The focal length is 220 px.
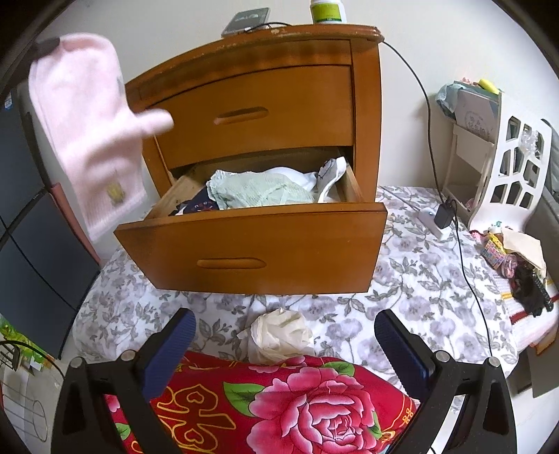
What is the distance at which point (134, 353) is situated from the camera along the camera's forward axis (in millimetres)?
62

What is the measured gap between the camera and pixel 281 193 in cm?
30.7

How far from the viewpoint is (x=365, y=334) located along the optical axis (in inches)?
13.59

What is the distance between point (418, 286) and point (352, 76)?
44.1 centimetres

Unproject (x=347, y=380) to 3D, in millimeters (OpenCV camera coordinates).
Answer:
(78, 174, 192)

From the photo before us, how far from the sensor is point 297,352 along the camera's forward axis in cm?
31.8

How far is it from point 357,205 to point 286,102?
0.22 meters

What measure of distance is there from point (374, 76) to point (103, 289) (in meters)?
0.90

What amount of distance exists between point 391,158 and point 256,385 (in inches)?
30.73

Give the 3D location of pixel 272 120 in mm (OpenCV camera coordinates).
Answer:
(-12, -182, 337)

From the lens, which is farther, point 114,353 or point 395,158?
point 395,158

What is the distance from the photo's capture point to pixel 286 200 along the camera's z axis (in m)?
0.31

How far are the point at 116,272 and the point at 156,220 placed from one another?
544 mm

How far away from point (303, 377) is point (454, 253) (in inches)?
20.61

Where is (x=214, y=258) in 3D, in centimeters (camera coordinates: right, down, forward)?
(-8.6, 4.0, 27.3)

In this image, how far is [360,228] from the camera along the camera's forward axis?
0.22m

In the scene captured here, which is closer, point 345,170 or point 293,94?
point 293,94

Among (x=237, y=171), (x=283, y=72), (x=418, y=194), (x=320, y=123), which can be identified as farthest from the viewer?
(x=418, y=194)

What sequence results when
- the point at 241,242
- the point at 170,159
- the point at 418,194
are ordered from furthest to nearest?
the point at 418,194, the point at 170,159, the point at 241,242

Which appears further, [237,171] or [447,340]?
[237,171]

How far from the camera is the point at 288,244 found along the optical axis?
24.5cm

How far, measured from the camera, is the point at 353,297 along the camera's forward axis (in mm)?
411

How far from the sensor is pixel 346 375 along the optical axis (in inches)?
7.89
